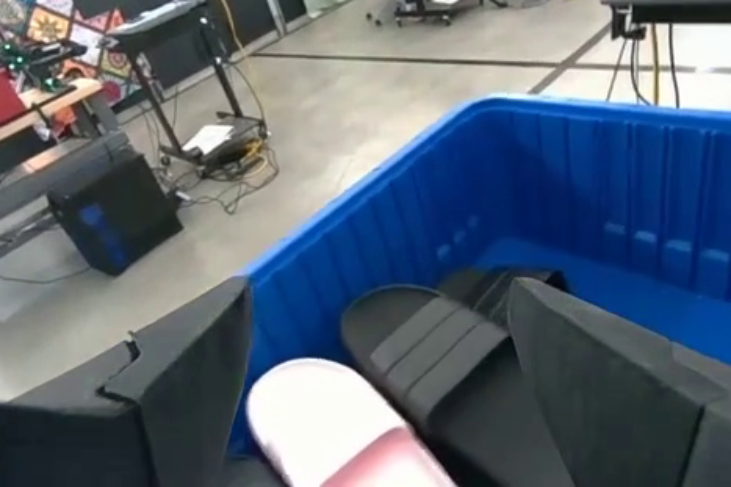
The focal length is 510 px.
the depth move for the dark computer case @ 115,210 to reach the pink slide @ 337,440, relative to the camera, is closer
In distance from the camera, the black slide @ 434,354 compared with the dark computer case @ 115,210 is closer.
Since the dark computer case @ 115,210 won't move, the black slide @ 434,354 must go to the left in the image to meet it.
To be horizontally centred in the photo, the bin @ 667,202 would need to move left.
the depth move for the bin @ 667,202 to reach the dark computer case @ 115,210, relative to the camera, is farther
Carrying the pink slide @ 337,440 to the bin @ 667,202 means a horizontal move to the right in the frame.
